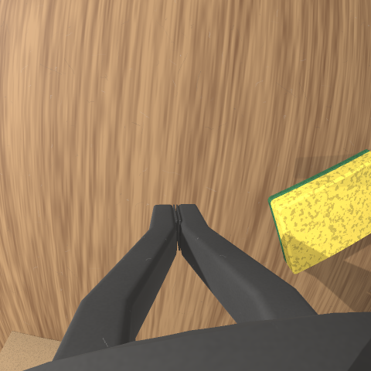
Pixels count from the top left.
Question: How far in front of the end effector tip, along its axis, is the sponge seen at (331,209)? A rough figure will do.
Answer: Estimated 5 cm.

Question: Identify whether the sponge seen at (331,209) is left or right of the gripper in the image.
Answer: Right, as far as I can tell.

